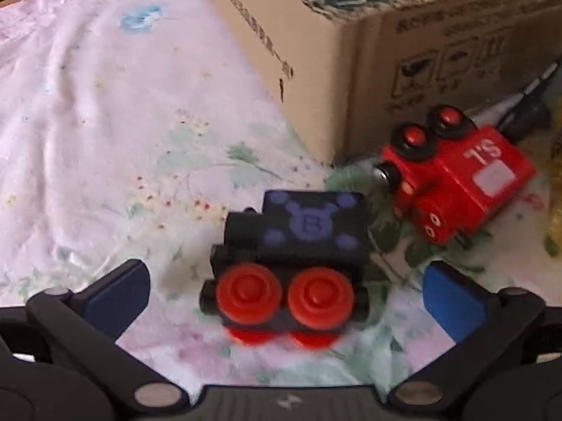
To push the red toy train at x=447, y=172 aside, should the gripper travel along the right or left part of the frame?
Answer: right
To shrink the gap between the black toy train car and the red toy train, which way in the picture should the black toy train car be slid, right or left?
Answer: right
